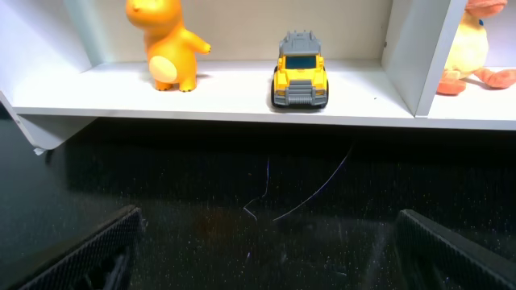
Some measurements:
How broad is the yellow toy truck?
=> 5.3 cm
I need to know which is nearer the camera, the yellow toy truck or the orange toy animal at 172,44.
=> the yellow toy truck
